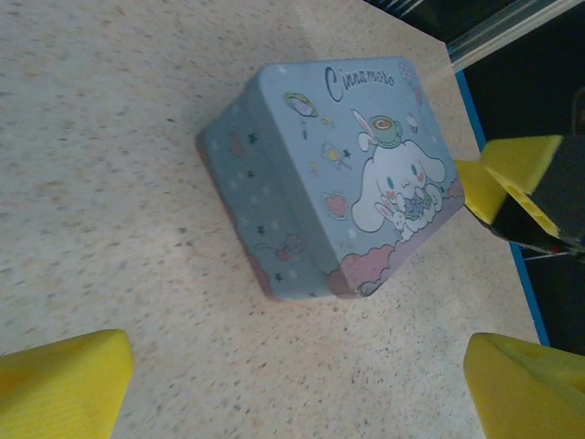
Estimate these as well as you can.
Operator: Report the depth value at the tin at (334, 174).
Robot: That's 18.8 centimeters.
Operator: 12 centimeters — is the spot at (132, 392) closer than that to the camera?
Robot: Nope
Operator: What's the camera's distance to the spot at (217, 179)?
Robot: 22.3 centimeters or so.
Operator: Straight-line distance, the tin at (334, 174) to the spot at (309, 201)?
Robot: Just about 2.5 centimeters.
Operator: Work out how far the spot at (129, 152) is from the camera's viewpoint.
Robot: Its depth is about 19.8 centimeters.
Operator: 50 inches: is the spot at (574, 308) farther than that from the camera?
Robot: Nope
